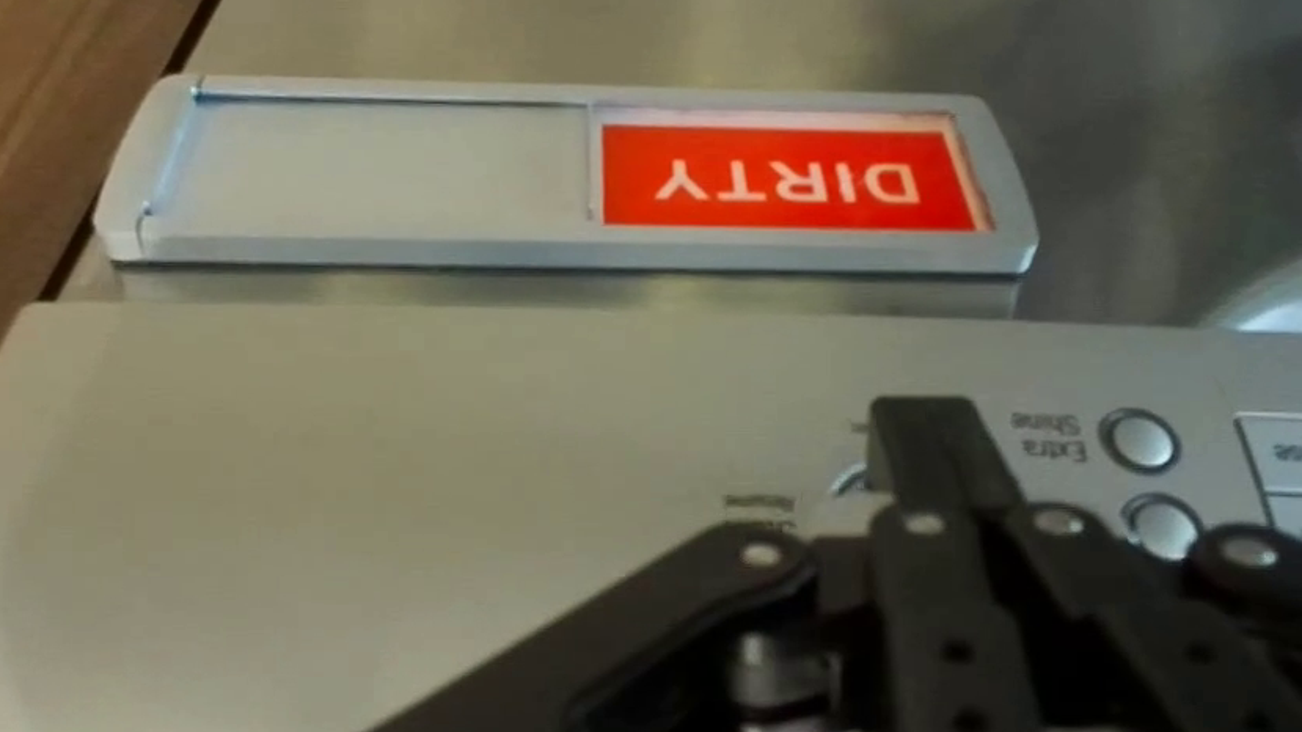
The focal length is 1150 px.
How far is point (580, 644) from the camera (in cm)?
10.5
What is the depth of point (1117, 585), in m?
0.115
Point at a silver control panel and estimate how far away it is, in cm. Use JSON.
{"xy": [292, 550], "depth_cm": 16.9}
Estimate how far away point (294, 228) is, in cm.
21.2
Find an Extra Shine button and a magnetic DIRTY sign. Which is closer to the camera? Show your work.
Extra Shine button: at (1136, 442), depth ≈ 18.8 cm
Magnetic DIRTY sign: at (324, 175), depth ≈ 22.4 cm
Depths: 18.8 < 22.4
Closer: Extra Shine button
